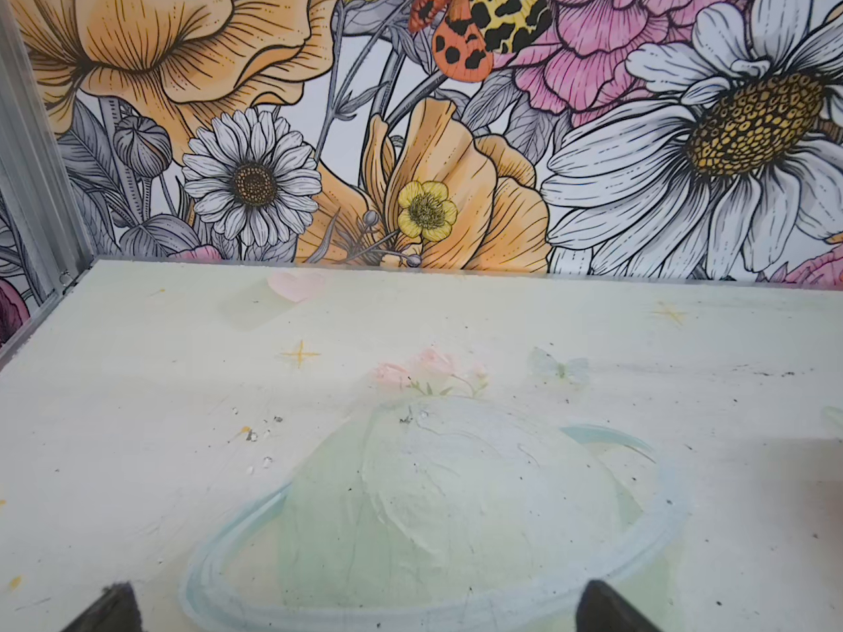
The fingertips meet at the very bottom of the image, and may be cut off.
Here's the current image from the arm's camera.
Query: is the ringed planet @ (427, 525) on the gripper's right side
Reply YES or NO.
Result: YES
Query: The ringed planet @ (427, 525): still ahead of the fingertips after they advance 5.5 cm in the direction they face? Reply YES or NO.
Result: YES
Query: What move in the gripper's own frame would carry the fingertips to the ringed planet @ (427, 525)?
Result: right: 3.6 cm, down: 9.1 cm and forward: 11.2 cm
